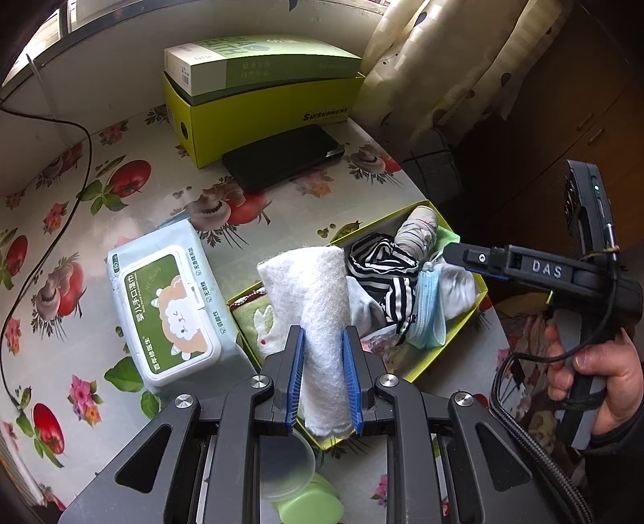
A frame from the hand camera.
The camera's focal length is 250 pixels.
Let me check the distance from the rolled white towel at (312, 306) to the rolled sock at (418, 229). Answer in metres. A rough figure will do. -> 0.20 metres.
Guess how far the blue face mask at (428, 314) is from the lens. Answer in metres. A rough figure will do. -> 0.23 metres.
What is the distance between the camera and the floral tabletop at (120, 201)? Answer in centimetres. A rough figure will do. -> 23 centimetres.
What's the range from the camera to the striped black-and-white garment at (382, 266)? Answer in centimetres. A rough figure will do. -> 25 centimetres.
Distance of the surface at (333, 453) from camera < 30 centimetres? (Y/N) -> Y.
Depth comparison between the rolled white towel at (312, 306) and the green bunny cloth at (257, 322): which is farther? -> The green bunny cloth.
